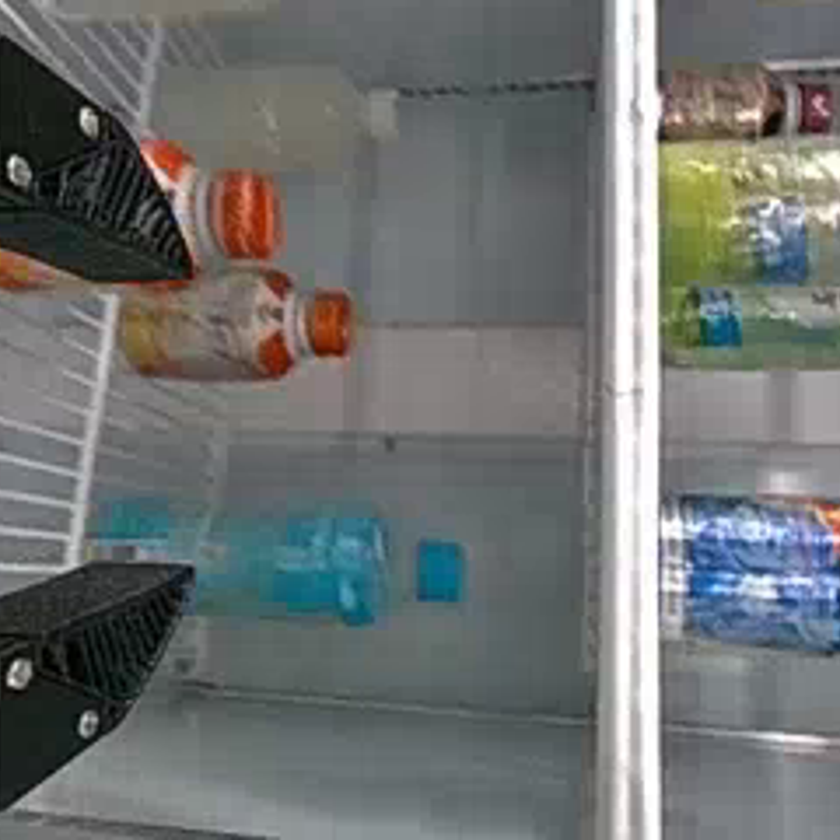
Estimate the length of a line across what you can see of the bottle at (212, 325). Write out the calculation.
Actual size ~ 13.2 cm
Endpoints: (120, 325), (351, 325)
Size in pixels = 351 - 120 = 231 px
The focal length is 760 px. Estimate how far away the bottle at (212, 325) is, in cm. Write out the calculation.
Distance = focal length * actual size / size in pixels = 760 * 13.2 / 231 = 43.4 cm
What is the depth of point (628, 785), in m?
0.191
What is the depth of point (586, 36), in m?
0.535
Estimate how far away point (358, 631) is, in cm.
54.6
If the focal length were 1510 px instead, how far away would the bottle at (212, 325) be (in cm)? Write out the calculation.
Distance = focal length * actual size / size in pixels = 1510 * 13.2 / 231 = 86.3 cm
